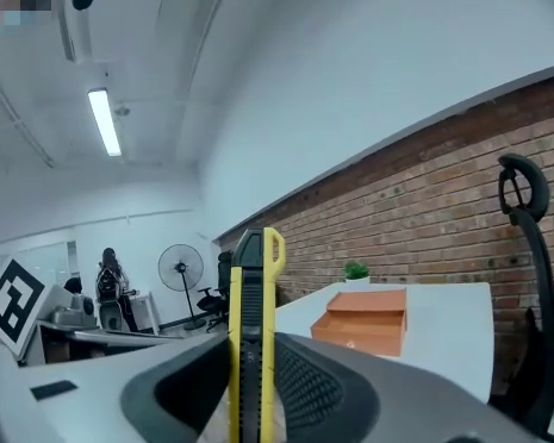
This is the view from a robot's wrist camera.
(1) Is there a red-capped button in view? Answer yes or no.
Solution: no
(2) Measure the straight-line distance from the spot at column 267, row 91 to the utility knife near column 253, row 336. (Unit: cm)
Don't guess: give absent if it isn't shown.
Solution: 182.0
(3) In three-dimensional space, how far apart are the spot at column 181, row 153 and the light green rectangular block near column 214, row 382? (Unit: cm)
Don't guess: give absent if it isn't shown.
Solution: absent
